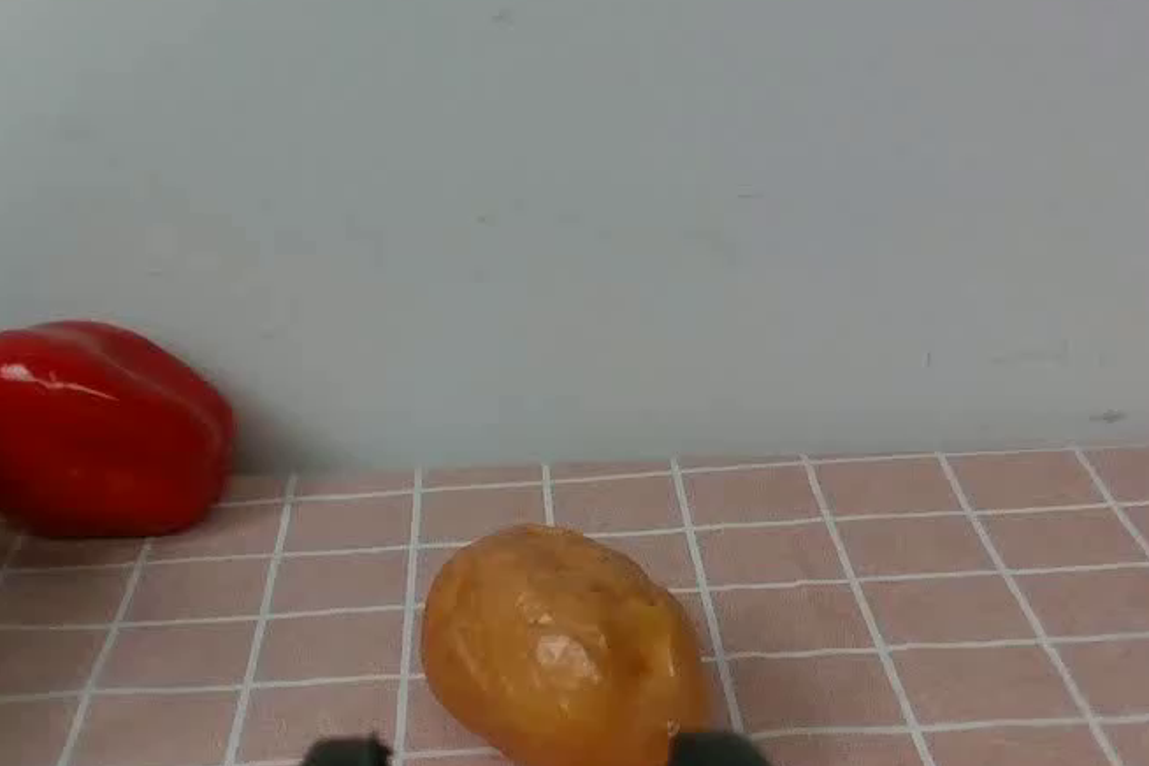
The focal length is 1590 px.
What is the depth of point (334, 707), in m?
0.485
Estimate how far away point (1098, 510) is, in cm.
55.7
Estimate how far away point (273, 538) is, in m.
0.584
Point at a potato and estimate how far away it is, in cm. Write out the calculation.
Pixel: (556, 635)
Edge pixels: (489, 742), (642, 570)
Span in the image = √((642 − 489)² + (742 − 570)²) = 230 px
Physical span ≈ 6.2 cm
Depth = focal length × physical span / span in the image = 1590 × 6.2 / 230 = 42.9 cm
